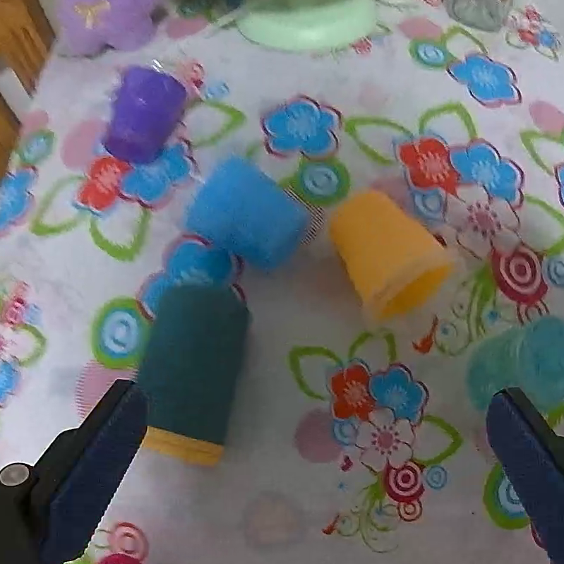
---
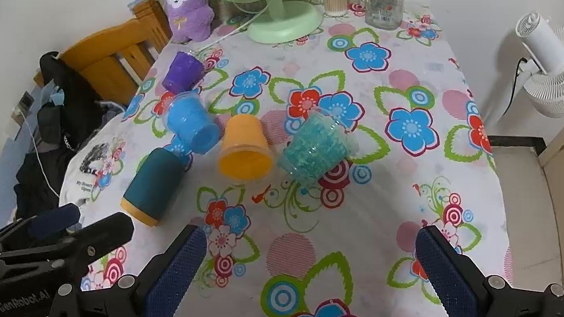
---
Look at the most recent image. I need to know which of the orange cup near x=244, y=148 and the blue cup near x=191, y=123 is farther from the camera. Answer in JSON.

{"result": "blue cup"}

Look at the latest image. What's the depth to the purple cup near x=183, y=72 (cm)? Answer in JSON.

{"result_cm": 42.3}

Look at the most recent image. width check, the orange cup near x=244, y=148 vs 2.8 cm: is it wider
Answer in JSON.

{"result": true}

